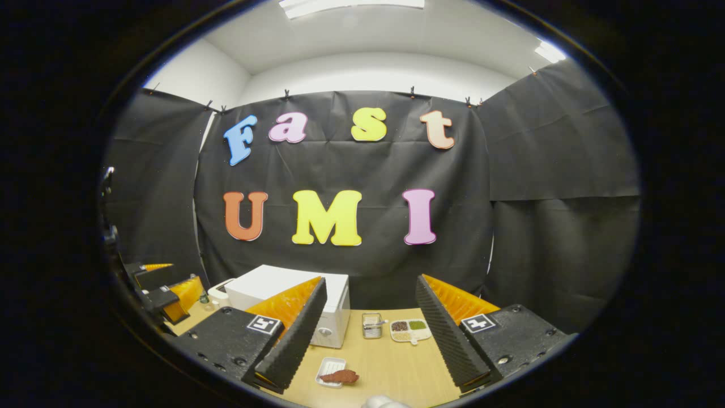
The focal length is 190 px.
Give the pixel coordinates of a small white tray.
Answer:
(328, 369)

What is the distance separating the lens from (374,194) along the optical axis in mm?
927

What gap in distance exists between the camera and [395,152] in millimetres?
930

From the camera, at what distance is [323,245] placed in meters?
0.914

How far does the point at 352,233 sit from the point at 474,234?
2.224ft

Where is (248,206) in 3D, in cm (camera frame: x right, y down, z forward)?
(-66.1, -0.9, 88.4)

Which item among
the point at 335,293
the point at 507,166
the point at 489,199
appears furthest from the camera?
the point at 489,199

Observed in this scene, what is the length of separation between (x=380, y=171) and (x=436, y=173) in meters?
0.302

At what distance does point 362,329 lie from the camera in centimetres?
59.2

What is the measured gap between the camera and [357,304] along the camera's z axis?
891 millimetres

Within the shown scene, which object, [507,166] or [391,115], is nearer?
[507,166]

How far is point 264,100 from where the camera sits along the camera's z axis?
0.897 m

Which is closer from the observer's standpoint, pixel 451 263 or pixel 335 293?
pixel 335 293

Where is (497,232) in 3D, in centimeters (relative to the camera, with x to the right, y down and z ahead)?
(73.7, 15.6, 81.1)

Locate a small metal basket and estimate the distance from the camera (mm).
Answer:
(374, 330), 574 mm

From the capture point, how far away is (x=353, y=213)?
923 millimetres

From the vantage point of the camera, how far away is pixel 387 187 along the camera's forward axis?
92.2cm

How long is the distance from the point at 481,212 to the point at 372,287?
0.769 metres

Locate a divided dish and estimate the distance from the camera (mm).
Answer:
(410, 331), 566 mm

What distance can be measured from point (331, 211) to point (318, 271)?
1.252ft
